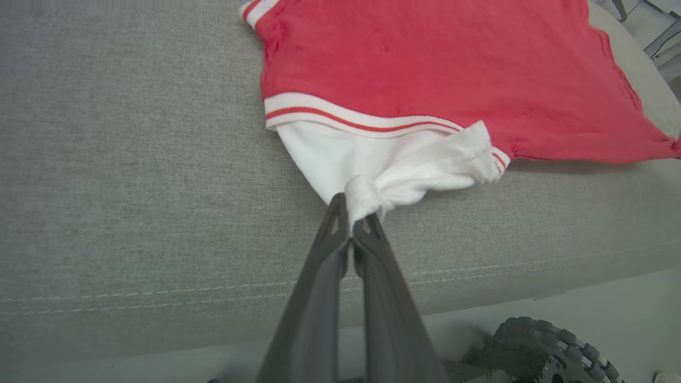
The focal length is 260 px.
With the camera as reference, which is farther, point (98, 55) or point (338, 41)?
point (338, 41)

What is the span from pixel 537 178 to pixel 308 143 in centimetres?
20.1

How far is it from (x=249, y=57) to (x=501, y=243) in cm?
22.2

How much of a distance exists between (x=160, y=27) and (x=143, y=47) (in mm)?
17

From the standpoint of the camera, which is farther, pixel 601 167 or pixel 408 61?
pixel 601 167

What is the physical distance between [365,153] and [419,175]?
0.033 metres

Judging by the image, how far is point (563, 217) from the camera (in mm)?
221

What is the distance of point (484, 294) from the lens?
0.191m

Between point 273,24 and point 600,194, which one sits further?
point 600,194

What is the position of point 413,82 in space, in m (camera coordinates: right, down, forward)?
(0.056, -0.076, 0.195)

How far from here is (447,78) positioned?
209mm

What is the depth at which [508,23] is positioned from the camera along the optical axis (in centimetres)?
26.0

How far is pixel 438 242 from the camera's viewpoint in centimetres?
17.7

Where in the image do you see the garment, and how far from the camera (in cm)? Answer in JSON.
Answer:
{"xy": [452, 69], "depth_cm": 21.4}

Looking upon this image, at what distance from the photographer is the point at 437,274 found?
175 millimetres

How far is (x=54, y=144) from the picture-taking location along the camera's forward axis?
12.1 cm

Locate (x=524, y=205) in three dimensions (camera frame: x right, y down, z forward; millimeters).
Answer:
(149, 19, 207)

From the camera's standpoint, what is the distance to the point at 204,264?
5.27 inches
